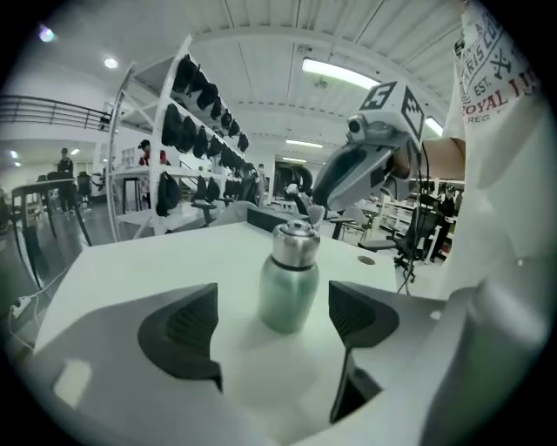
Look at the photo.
The picture puts the spot at (233, 122) at a depth of 149.9 centimeters.
The picture puts the spot at (236, 130) at a depth of 162.3 centimeters.
The picture puts the spot at (329, 172) at a depth of 18.2 centimeters.
The picture puts the spot at (289, 309) at a depth of 13.5 centimeters.
The picture puts the spot at (333, 278) at a depth of 27.6 centimeters.
